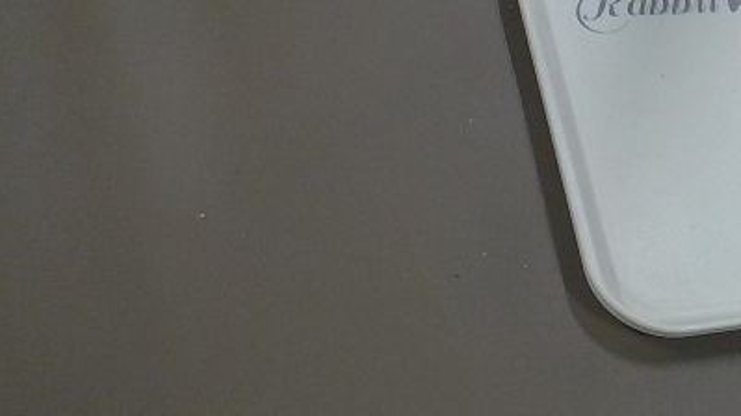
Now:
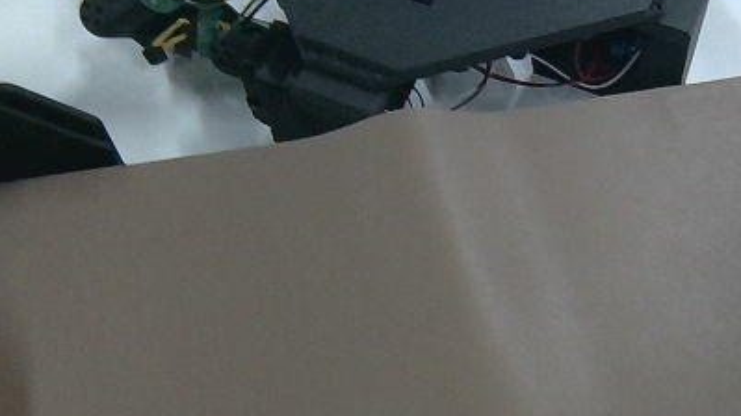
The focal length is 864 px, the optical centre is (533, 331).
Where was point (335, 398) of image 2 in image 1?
out of view
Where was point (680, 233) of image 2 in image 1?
out of view
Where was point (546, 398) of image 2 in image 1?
[167, 149]
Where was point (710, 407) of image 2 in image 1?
[363, 170]
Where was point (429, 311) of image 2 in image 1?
[43, 47]
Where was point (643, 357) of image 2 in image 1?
[294, 113]
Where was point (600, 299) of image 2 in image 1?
[257, 49]
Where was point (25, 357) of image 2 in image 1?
out of view
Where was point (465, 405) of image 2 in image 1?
[64, 151]
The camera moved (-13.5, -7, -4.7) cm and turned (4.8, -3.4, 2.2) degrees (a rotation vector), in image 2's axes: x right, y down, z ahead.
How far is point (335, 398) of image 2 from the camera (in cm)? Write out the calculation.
Match in image 1: out of view, so can't triangulate
Depth ≈ 40.1 cm
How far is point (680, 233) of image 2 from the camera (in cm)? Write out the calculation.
Match in image 1: out of view, so can't triangulate
Depth ≈ 46.0 cm
